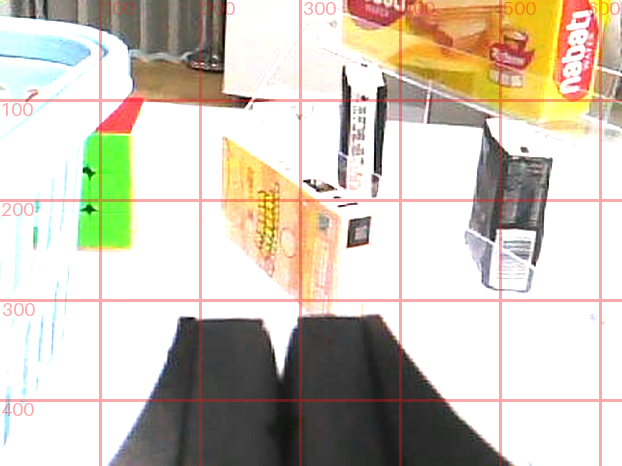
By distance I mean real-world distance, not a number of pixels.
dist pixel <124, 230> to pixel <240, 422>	50.4 centimetres
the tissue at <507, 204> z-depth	39.7 centimetres
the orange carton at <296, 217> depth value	50.1 centimetres
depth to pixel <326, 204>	47.3 centimetres
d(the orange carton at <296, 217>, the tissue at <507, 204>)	14.6 centimetres
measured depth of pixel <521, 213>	39.9 centimetres
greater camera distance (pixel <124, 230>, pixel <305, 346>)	Pixel <124, 230>
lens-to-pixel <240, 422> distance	9.2 centimetres
